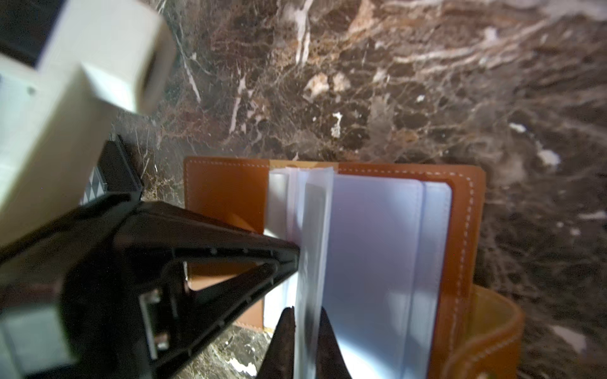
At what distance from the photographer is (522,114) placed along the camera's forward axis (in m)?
0.07

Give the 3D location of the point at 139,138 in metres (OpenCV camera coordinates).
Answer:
(-0.210, -0.071, 0.277)

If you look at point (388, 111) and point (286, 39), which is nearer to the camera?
point (388, 111)

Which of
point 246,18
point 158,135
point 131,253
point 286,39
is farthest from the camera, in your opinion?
point 158,135

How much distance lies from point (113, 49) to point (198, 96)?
14.3 cm

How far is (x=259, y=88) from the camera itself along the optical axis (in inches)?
5.82

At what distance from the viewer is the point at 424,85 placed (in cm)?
9.0

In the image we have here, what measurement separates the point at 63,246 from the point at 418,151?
12.9 centimetres

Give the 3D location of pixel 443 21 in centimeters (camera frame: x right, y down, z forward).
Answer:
(5.7, -6.6, 8.6)

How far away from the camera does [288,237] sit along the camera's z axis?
122 millimetres

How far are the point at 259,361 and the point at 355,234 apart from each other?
0.402 feet

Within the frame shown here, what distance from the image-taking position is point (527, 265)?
7.3 centimetres

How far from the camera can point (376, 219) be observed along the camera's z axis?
0.307ft

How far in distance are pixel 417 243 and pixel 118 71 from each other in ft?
0.38

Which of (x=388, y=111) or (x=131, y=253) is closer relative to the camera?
(x=131, y=253)

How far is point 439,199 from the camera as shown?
81mm

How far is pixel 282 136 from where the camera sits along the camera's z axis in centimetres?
13.7
